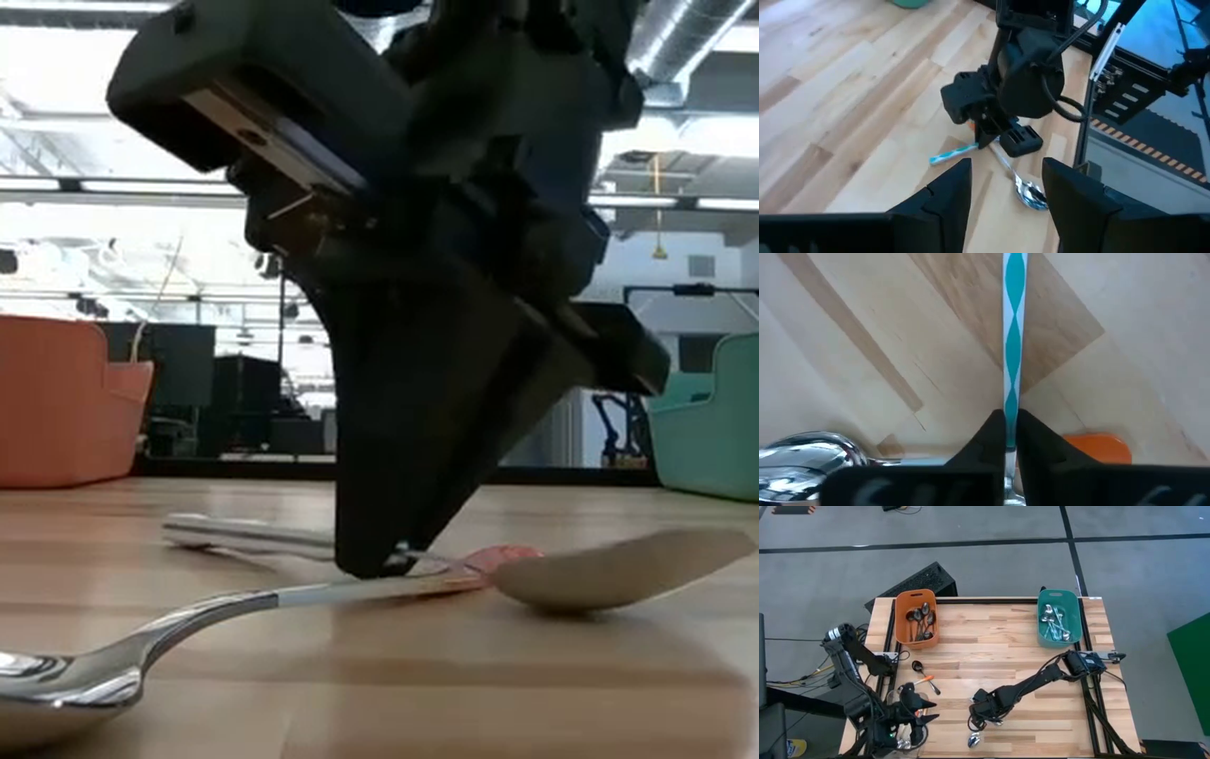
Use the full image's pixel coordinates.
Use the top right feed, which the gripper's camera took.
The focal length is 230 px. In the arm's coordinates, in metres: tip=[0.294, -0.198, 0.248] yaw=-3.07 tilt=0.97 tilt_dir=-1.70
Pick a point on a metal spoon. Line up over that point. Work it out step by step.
Metal spoon: pixel (1029, 192)
Where the gripper would land: (945, 241)
Gap right in the picture ≈ 0.128 m
Gap up in the picture ≈ 0.075 m
Picture right, in the arm's axes = (cos(yaw), sin(yaw)) = (cos(-3.07), sin(-3.07)) = (-0.997, -0.072)
Picture up, in the arm's axes = (-sin(yaw), cos(yaw)) = (0.072, -0.997)
Move = gap right × picture right + gap up × picture up = 0.128 × (-0.997, -0.072) + 0.075 × (0.072, -0.997) = (-0.122, -0.084) m
Goal = tip + move = (0.294, -0.198) + (-0.122, -0.084) = (0.172, -0.282) m
Length of the move = √((-0.122)² + (-0.084)²) = 0.148 m
Lined up before moving (within 0.02 m)? 0.148 ≥ 0.02, so no
